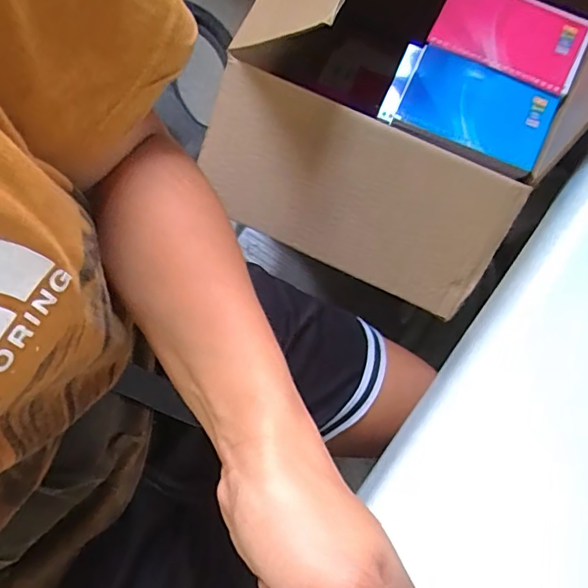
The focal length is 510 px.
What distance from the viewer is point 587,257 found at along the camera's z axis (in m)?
0.310

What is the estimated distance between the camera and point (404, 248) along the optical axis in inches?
18.98

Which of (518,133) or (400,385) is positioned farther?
(400,385)

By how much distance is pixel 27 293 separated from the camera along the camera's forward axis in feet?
0.654

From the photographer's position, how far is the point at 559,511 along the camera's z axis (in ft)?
1.005

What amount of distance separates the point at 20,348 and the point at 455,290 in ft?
1.254

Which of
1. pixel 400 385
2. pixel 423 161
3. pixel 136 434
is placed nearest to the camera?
pixel 136 434

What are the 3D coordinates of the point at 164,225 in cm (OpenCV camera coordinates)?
(-6.5, -3.5, 26.0)

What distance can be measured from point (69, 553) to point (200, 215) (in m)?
0.273

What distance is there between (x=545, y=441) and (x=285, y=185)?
320 millimetres

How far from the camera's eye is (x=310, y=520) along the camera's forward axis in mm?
171

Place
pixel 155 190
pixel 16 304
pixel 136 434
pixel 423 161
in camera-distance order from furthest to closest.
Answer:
1. pixel 423 161
2. pixel 136 434
3. pixel 155 190
4. pixel 16 304

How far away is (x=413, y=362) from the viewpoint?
515 mm

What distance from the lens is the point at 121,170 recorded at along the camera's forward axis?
27.0cm

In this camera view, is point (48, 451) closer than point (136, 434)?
Yes

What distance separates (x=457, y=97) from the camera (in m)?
0.461

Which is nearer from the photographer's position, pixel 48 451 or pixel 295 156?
pixel 48 451

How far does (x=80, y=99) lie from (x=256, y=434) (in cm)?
16.5

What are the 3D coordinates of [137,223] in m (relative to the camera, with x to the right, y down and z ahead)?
(-0.080, -0.036, 0.263)

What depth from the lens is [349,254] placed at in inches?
19.61

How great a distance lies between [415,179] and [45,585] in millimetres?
437

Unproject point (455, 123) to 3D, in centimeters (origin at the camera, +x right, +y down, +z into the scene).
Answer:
(14.5, -15.2, 45.9)
